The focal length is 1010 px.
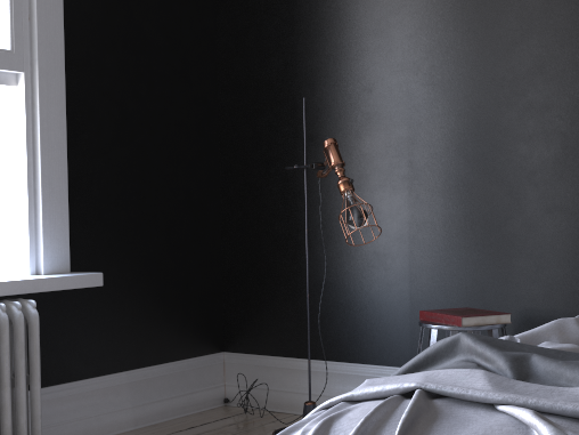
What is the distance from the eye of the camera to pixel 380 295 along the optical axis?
5.66m

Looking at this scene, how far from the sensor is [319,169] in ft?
16.5

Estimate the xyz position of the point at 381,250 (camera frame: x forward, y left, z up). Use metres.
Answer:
(5.65, -0.51, -0.18)

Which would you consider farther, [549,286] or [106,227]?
[106,227]

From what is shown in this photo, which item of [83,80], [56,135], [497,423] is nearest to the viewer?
[497,423]

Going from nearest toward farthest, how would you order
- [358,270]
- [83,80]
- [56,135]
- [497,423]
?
[497,423], [56,135], [83,80], [358,270]

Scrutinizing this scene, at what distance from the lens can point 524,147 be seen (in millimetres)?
5162

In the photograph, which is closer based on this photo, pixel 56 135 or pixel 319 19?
pixel 56 135

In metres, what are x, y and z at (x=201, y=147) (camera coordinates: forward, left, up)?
(6.15, 0.54, 0.42)

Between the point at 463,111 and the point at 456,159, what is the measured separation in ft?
0.83

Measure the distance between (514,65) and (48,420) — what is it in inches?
117

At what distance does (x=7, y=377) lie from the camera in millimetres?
4436

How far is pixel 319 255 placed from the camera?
5880 millimetres

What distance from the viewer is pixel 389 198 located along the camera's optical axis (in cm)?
561

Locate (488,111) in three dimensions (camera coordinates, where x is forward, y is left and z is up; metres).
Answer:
(5.27, -1.03, 0.55)

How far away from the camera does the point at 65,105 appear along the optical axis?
507 cm

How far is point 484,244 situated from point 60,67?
2350 millimetres

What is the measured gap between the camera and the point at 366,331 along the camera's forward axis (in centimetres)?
571

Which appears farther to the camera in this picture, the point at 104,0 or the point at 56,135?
the point at 104,0

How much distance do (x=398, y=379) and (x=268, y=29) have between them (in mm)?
3457

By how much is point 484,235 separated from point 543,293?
0.43 meters

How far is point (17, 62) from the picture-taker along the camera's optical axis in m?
4.86

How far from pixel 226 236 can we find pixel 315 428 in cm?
359
